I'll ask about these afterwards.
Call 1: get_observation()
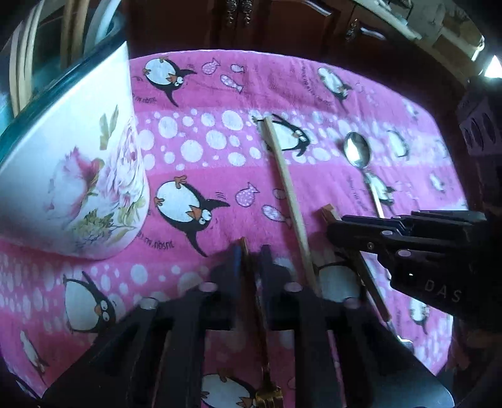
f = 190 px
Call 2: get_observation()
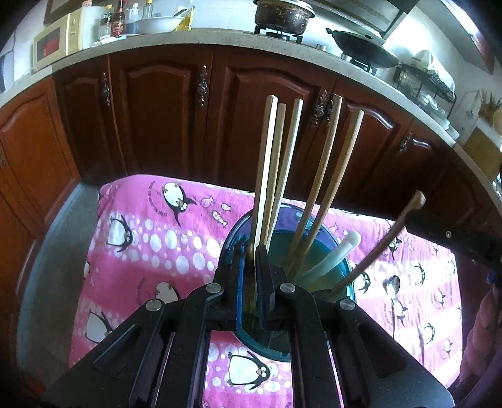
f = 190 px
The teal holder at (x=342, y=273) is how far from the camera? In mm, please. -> 155mm.
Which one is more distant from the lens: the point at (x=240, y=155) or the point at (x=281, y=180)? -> The point at (x=240, y=155).
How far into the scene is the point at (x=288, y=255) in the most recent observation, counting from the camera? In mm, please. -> 170mm.
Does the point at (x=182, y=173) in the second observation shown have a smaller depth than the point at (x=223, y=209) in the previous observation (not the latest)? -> No.
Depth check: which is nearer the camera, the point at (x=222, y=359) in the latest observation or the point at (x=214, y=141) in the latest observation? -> The point at (x=222, y=359) in the latest observation.
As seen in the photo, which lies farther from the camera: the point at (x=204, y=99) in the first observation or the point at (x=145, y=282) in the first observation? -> The point at (x=204, y=99) in the first observation.
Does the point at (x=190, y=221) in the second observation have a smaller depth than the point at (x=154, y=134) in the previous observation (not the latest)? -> No.
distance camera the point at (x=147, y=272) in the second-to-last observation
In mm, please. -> 109mm.
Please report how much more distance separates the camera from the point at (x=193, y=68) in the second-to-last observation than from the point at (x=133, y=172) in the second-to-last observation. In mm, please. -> 63mm.
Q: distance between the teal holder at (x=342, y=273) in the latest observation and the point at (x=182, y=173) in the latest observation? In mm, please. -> 789mm.
